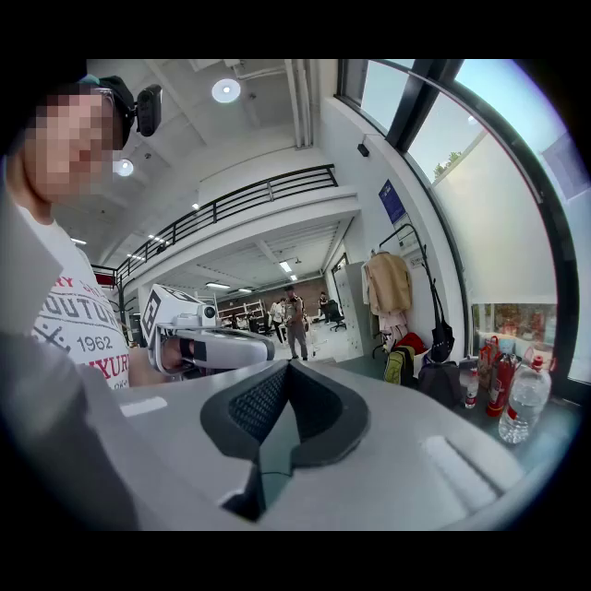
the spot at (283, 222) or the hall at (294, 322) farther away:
the hall at (294, 322)
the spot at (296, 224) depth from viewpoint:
227 centimetres
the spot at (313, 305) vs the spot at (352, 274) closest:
the spot at (352, 274)
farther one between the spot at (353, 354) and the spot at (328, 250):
the spot at (328, 250)
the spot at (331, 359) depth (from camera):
261 centimetres
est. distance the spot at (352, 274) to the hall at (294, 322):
161 centimetres
